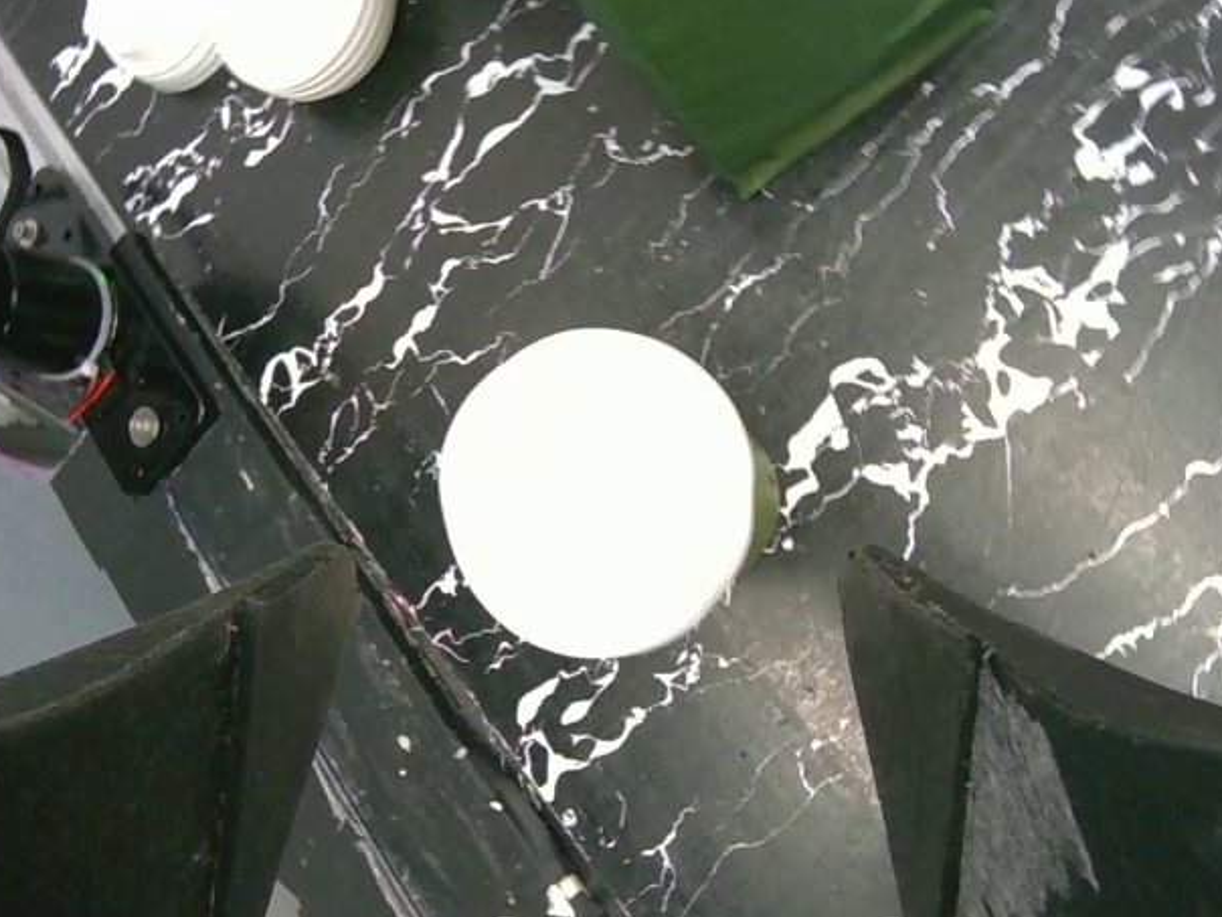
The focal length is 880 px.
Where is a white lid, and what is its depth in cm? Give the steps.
Position in the image: (595, 458)
Endpoints: (596, 330), (596, 656)
Span in the image = 656 − 330 = 326 px
True span ≈ 8.6 cm
Distance from the camera = focal length × true span ÷ span in the image = 880 × 8.6 ÷ 326 = 23.2 cm
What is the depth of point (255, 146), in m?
0.441
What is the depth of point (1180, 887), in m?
0.061
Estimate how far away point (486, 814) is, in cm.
37.1
